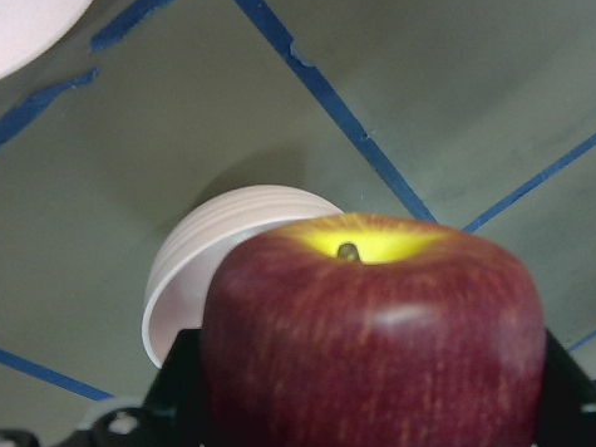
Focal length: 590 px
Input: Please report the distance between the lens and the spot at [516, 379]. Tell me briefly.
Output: It's roughly 11.6 cm from the lens.
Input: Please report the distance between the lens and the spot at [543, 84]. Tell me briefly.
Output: It's roughly 32.6 cm from the lens.
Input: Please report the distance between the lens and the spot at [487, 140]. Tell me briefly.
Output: It's roughly 34.1 cm from the lens.
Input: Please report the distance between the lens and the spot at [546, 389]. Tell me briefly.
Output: It's roughly 12.3 cm from the lens.
